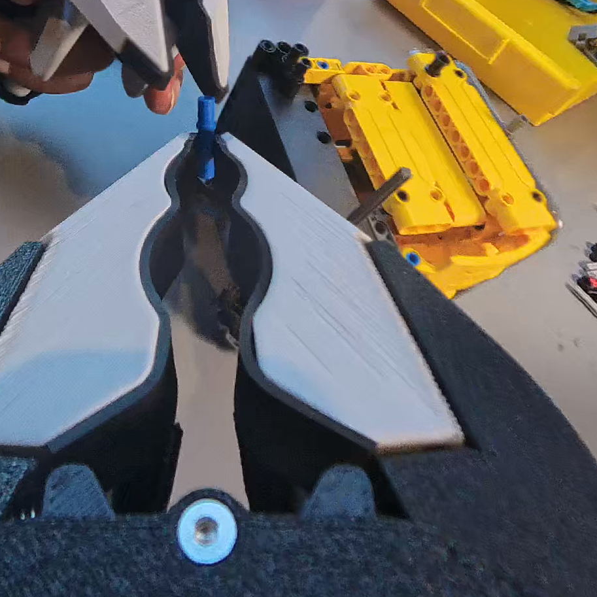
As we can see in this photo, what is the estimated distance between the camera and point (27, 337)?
0.242ft

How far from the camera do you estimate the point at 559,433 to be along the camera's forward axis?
76mm

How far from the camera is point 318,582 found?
5.5 cm

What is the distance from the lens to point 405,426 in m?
0.07

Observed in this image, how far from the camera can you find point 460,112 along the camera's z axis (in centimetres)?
22.0

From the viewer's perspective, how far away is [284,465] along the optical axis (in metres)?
0.08

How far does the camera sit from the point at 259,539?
2.24 inches

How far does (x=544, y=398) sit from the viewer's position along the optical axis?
0.08 m
